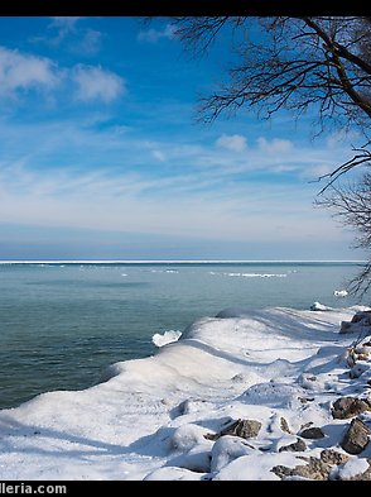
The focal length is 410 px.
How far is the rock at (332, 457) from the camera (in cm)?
427.0
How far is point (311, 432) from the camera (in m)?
5.039
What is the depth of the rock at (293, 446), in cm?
460.5
